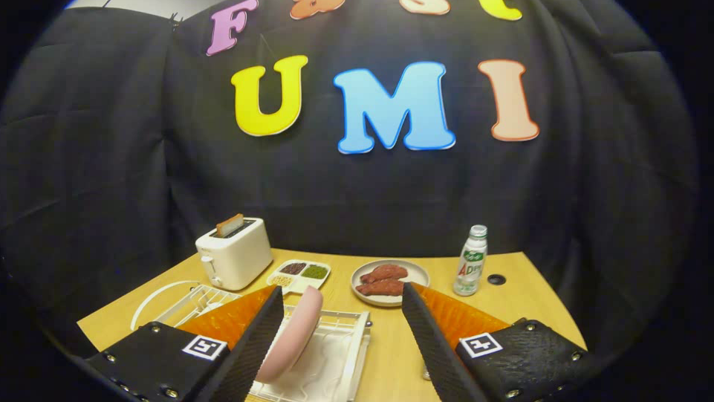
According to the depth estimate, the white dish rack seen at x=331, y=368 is 31.6 cm from the camera.
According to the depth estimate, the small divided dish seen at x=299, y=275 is 63.3 cm from the camera.
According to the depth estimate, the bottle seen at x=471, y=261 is 47.7 cm from the camera.
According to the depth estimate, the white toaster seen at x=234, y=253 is 55.0 cm from the camera.
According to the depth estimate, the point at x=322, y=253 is 82.2 cm from the camera.
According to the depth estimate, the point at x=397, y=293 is 53.5 cm from the camera.
